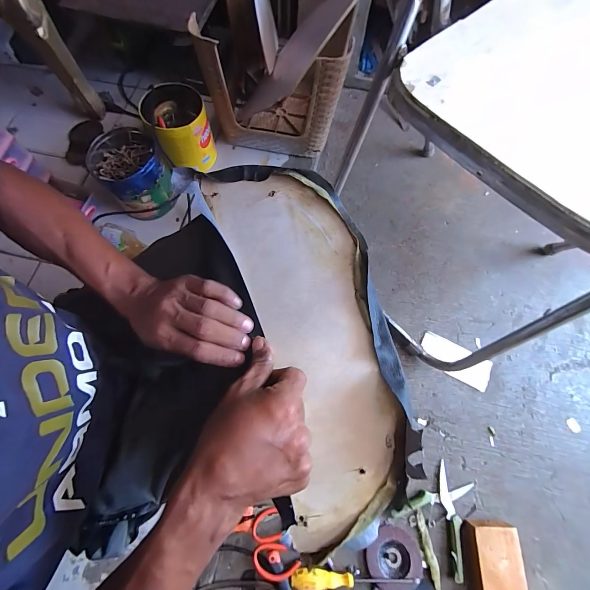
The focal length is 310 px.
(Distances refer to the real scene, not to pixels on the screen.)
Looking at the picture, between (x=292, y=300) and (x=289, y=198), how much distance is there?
0.121m

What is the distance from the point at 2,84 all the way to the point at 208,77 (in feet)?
2.354

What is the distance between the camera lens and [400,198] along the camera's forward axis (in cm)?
82.0

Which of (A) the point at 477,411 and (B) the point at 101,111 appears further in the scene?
(B) the point at 101,111

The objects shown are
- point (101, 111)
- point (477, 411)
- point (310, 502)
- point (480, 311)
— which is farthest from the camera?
point (101, 111)

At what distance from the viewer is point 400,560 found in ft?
1.896

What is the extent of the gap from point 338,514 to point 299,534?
4.4cm

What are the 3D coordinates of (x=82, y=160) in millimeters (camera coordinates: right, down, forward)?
(-563, -356, 784)

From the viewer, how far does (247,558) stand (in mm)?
585

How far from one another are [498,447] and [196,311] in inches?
26.80

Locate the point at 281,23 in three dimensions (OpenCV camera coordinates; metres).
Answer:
(-0.046, -0.910, 0.996)

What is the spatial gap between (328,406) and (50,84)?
1158 millimetres

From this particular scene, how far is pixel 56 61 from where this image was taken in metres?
0.667

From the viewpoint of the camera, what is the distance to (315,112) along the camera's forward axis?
0.684 metres

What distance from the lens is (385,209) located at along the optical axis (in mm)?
806

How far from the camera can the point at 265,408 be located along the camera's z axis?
242mm

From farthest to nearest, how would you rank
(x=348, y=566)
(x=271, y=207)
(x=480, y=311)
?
1. (x=480, y=311)
2. (x=348, y=566)
3. (x=271, y=207)

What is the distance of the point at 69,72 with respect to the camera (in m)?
0.694

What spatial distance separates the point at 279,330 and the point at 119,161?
608 millimetres

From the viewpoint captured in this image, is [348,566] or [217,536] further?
[348,566]

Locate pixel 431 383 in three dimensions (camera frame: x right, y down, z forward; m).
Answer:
(0.295, 0.192, 0.681)

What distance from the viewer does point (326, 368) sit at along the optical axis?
0.309 meters

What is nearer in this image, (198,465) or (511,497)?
(198,465)
